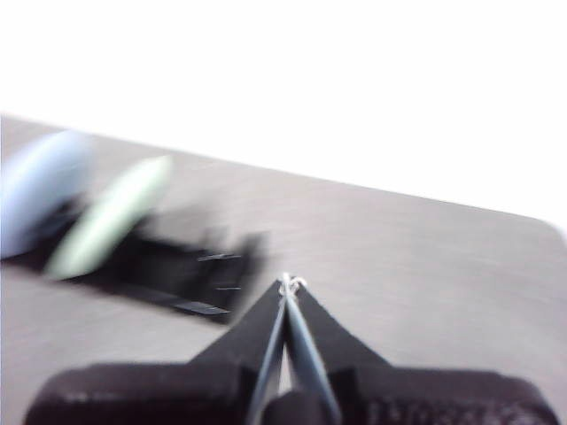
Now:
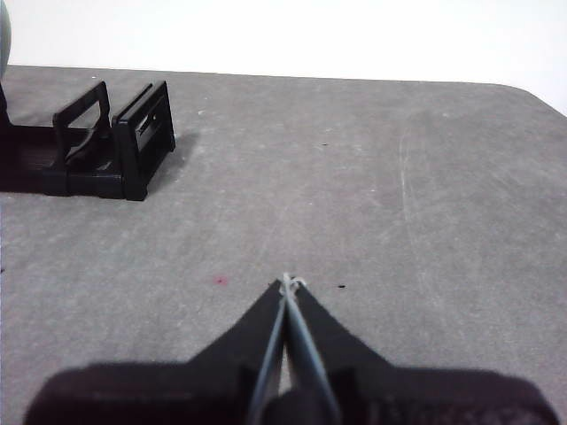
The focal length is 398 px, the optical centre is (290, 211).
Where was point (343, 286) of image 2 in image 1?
out of view
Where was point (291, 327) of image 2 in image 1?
on the gripper
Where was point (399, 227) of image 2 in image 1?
hidden
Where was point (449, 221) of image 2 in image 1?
hidden
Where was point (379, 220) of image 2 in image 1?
hidden
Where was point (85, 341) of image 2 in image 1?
out of view
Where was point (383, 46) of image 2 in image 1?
[450, 173]
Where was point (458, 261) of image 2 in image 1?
out of view
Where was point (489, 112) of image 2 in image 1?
[532, 261]
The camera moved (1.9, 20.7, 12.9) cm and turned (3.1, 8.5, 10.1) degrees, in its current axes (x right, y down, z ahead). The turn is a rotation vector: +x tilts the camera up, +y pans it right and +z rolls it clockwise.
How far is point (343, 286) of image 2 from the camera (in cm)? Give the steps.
Match in image 1: out of view, so can't triangulate
Estimated depth ~ 29.1 cm
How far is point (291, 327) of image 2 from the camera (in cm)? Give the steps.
Match in image 1: it moves with the camera, so can't triangulate
Estimated depth ~ 11.0 cm
